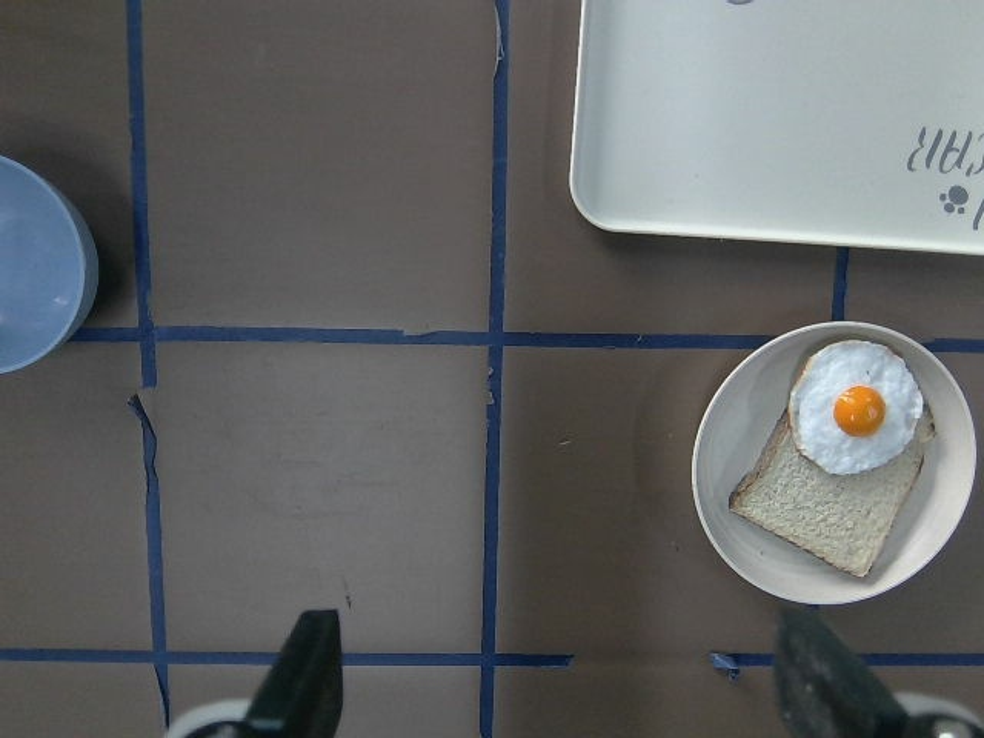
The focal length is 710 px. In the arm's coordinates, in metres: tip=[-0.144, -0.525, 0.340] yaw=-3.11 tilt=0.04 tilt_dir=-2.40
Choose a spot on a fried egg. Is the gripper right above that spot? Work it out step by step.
Fried egg: pixel (855, 398)
Going straight down, the gripper lands at: (501, 412)
Gap right in the picture: about 0.235 m
Gap up in the picture: about 0.009 m
Picture right, in the arm's axes = (cos(yaw), sin(yaw)) = (cos(-3.11), sin(-3.11)) = (-1.000, -0.032)
Picture up, in the arm's axes = (-sin(yaw), cos(yaw)) = (0.032, -1.000)
Move = gap right * picture right + gap up * picture up = 0.235 * (-1.000, -0.032) + 0.009 * (0.032, -1.000) = (-0.235, -0.017) m
Target = tip + move = (-0.144, -0.525) + (-0.235, -0.017) = (-0.379, -0.542) m
Length of the move = sqrt((-0.235)^2 + (-0.017)^2) = 0.236 m
Lined up (within 0.02 m)? 0.236 >= 0.02, so no
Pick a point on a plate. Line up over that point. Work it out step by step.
Plate: pixel (746, 406)
Going straight down, the gripper lands at: (501, 412)
Gap right in the picture: about 0.171 m
Gap up in the picture: about 0.002 m
Picture right, in the arm's axes = (cos(yaw), sin(yaw)) = (cos(-3.11), sin(-3.11)) = (-1.000, -0.032)
Picture up, in the arm's axes = (-sin(yaw), cos(yaw)) = (0.032, -1.000)
Move = gap right * picture right + gap up * picture up = 0.171 * (-1.000, -0.032) + 0.002 * (0.032, -1.000) = (-0.171, -0.007) m
Target = tip + move = (-0.144, -0.525) + (-0.171, -0.007) = (-0.315, -0.532) m
Length of the move = sqrt((-0.171)^2 + (-0.007)^2) = 0.171 m
Already lined up (within 0.02 m)? 0.171 >= 0.02, so no
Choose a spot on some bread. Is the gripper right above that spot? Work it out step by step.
Bread: pixel (838, 515)
Going straight down, the gripper lands at: (501, 412)
Gap right in the picture: about 0.234 m
Gap up in the picture: about -0.075 m
Picture right, in the arm's axes = (cos(yaw), sin(yaw)) = (cos(-3.11), sin(-3.11)) = (-1.000, -0.032)
Picture up, in the arm's axes = (-sin(yaw), cos(yaw)) = (0.032, -1.000)
Move = gap right * picture right + gap up * picture up = 0.234 * (-1.000, -0.032) + (-0.075) * (0.032, -1.000) = (-0.236, 0.068) m
Target = tip + move = (-0.144, -0.525) + (-0.236, 0.068) = (-0.380, -0.457) m
Length of the move = sqrt((-0.236)^2 + 0.068^2) = 0.246 m
Lined up (within 0.02 m)? 0.246 >= 0.02, so no
